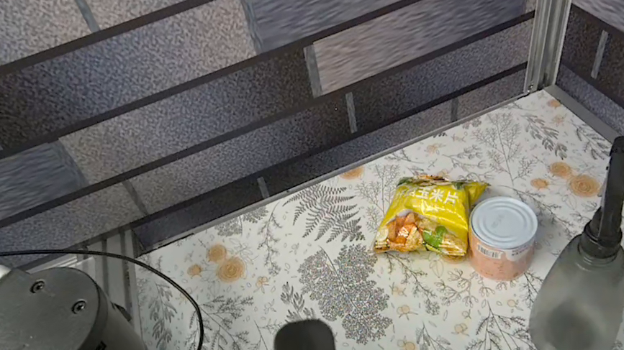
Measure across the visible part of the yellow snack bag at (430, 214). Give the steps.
Actual size ≈ 9.6 cm
Edges: (426, 249), (436, 176)
Apparent size = √((436 − 426)² + (249 − 176)²) = 74 px
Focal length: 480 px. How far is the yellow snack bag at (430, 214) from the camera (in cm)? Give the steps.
Distance from the camera = focal length × actual size / apparent size = 480 × 9.6 / 74 = 62.3 cm
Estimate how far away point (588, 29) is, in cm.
72.3
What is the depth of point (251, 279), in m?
0.657
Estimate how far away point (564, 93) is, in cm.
77.7
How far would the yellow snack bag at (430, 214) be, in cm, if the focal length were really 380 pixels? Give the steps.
Distance from the camera = focal length × actual size / apparent size = 380 × 9.6 / 74 = 49.3 cm
